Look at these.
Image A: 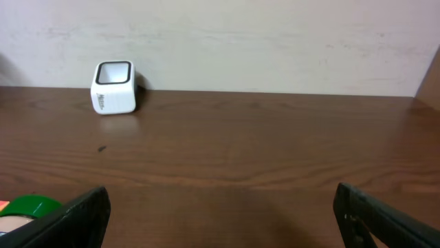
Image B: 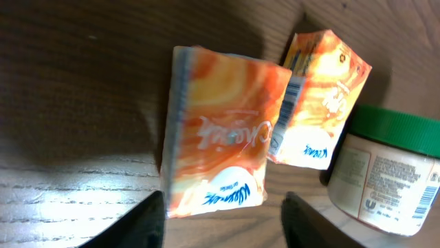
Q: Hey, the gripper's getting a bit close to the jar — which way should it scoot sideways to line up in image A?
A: Left
